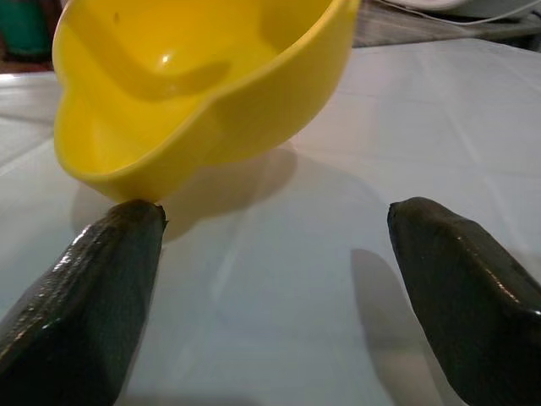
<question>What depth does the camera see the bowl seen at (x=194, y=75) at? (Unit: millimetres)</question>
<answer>165 mm</answer>
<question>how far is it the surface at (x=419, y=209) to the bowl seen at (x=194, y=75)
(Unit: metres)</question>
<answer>0.124 m</answer>
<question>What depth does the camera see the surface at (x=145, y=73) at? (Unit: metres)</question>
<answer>0.161 m</answer>
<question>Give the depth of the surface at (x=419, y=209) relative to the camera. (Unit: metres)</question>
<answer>0.087 m</answer>
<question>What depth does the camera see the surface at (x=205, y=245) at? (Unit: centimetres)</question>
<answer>12.1 cm</answer>
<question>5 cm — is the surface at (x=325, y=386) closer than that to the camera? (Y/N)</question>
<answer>N</answer>
